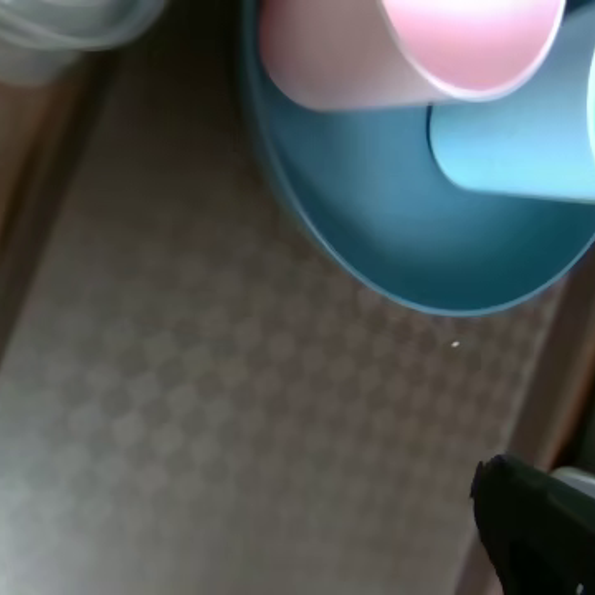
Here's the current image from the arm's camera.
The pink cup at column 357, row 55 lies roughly 13.4 cm from the fingertips.
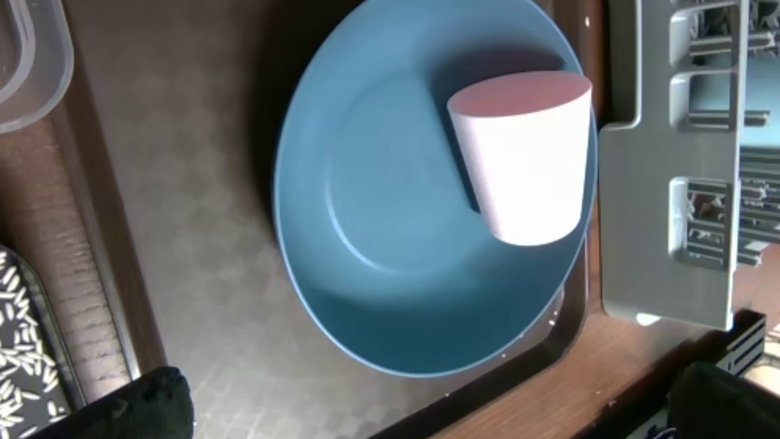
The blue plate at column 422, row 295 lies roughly 21.4 cm from the fingertips.
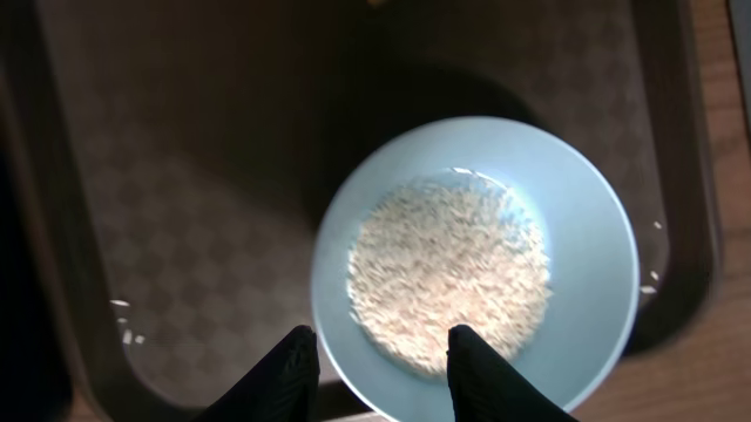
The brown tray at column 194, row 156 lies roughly 13.3 cm from the fingertips.
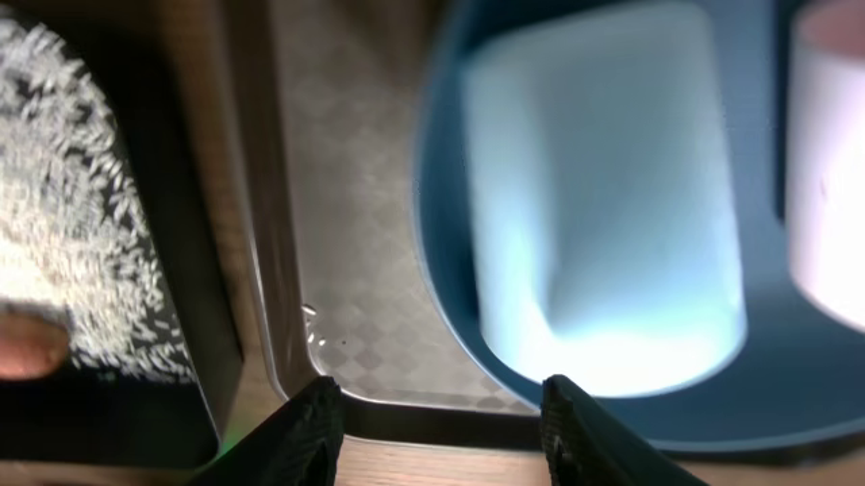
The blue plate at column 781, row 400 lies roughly 14.6 cm from the fingertips.
